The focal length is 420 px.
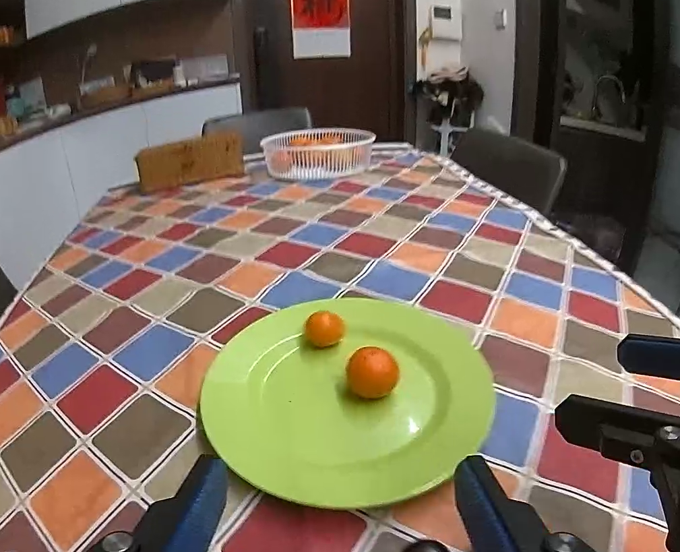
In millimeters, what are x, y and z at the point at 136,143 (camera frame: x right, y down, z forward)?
(-945, -668, 1734)

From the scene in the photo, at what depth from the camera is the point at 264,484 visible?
0.710ft

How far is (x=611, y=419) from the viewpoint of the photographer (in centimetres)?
11.1

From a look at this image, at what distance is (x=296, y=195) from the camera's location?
0.763m

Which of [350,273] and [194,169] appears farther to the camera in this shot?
[194,169]

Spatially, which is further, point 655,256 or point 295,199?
point 655,256

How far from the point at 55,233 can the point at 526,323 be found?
1.766m

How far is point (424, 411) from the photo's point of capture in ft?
0.928

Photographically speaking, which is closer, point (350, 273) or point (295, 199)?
point (350, 273)

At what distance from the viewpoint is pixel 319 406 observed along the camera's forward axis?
0.294 m

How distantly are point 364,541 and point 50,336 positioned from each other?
0.419 m

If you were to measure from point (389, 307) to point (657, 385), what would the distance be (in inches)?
10.87

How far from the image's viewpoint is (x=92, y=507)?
0.214 meters

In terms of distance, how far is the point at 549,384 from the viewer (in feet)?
1.012

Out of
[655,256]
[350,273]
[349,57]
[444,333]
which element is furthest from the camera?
[349,57]

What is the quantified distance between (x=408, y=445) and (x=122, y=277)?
44.6 cm

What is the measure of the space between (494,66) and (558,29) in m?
0.422

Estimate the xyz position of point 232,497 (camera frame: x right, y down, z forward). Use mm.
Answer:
(-69, 137, 228)

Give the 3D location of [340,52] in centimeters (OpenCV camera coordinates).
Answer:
(0.0, -132.1, 218.5)

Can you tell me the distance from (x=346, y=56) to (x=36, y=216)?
1.821 meters

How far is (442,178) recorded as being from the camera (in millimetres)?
867

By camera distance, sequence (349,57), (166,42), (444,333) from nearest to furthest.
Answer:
1. (444,333)
2. (166,42)
3. (349,57)

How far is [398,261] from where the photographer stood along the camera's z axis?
19.98 inches
